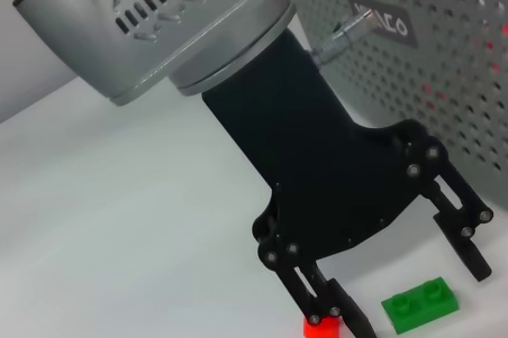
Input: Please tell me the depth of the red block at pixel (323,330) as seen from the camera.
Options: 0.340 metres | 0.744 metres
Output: 0.340 metres
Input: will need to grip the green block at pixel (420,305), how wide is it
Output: 0.018 metres
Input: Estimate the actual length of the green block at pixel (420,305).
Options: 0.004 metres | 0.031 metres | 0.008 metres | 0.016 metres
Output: 0.031 metres
